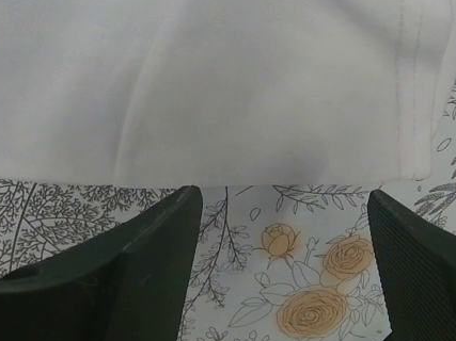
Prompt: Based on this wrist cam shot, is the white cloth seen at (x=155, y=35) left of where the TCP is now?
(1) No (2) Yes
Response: (2) Yes

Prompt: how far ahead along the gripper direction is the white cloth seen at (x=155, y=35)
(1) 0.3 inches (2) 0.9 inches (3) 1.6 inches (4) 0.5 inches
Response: (3) 1.6 inches

